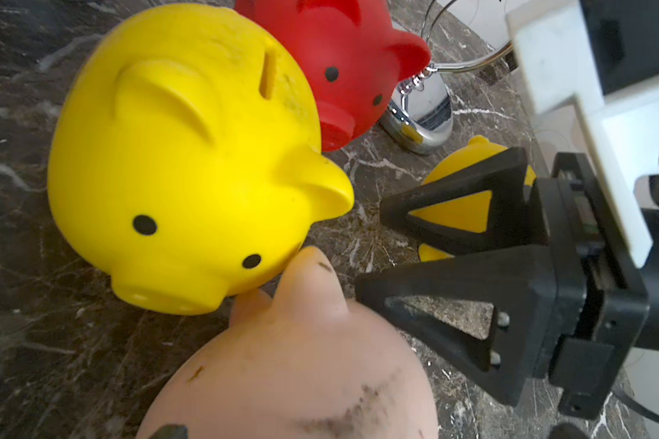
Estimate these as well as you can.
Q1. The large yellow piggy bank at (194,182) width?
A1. ~9.8 cm

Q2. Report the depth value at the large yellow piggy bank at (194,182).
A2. ~12.2 cm

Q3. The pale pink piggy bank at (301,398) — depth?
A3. ~11.8 cm

